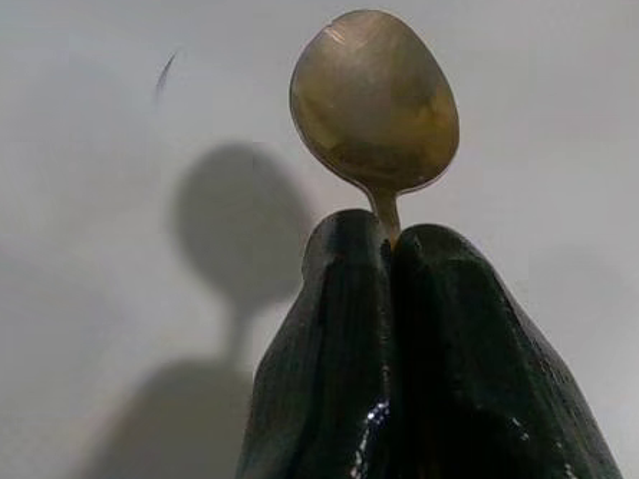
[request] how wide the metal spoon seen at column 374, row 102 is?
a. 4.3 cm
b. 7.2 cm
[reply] a
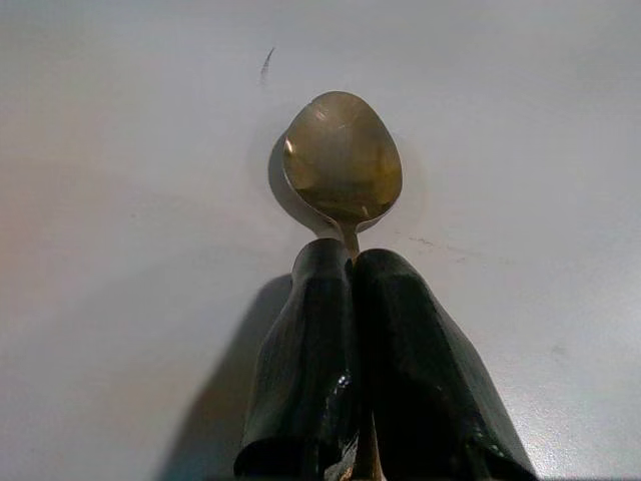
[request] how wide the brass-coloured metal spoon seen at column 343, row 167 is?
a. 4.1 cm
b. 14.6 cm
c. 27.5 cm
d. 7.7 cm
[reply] a
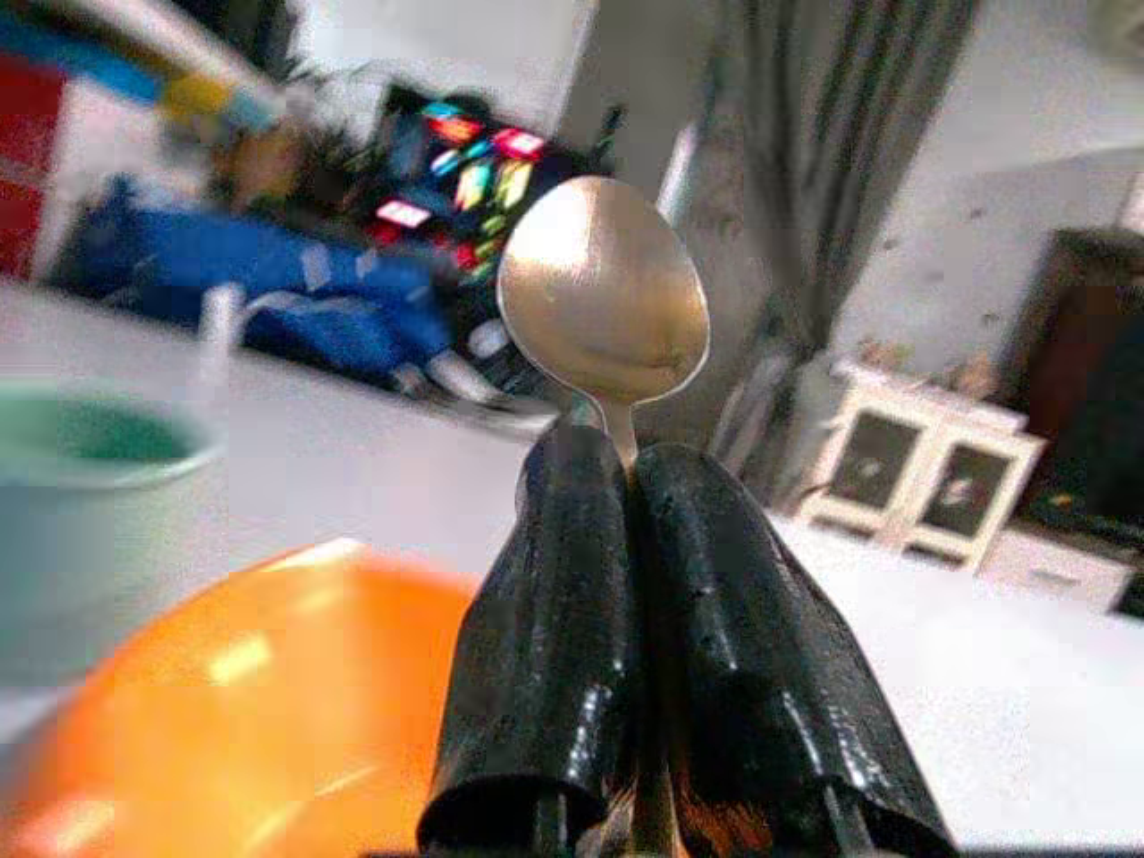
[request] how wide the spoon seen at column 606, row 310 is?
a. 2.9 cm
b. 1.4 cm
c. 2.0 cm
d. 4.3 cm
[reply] d
